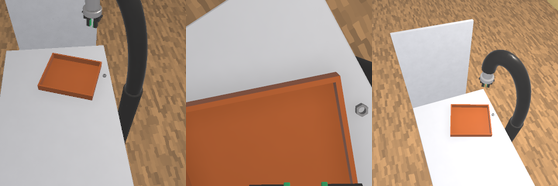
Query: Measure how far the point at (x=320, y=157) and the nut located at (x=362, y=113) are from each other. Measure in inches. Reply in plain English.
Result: Estimated: 3.6 inches.
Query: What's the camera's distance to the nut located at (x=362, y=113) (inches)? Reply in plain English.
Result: 12.7 inches, roughly.
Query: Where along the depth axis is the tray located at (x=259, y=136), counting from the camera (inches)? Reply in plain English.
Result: Maybe 13.6 inches.
